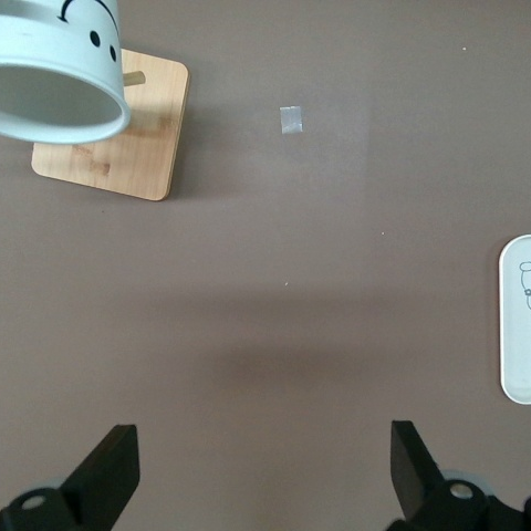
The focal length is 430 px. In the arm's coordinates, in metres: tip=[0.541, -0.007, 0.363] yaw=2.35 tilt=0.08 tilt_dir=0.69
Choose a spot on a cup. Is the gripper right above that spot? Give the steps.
Cup: at (37, 65)
Where the gripper would land: (288, 271)
Error right in the picture ≈ -0.118 m
Error up in the picture ≈ 0.157 m
Picture right, in the arm's axes = (cos(yaw), sin(yaw)) = (cos(2.35), sin(2.35)) = (-0.703, 0.711)
Picture up, in the arm's axes = (-sin(yaw), cos(yaw)) = (-0.711, -0.703)
Move = error right × picture right + error up × picture up = -0.118 × (-0.703, 0.711) + 0.157 × (-0.711, -0.703) = (-0.029, -0.194) m
Goal = tip + move = (0.541, -0.007) + (-0.029, -0.194) = (0.512, -0.201) m
Length of the move = √((-0.029)² + (-0.194)²) = 0.196 m
Lined up (within 0.02 m)? 0.196 ≥ 0.02, so no
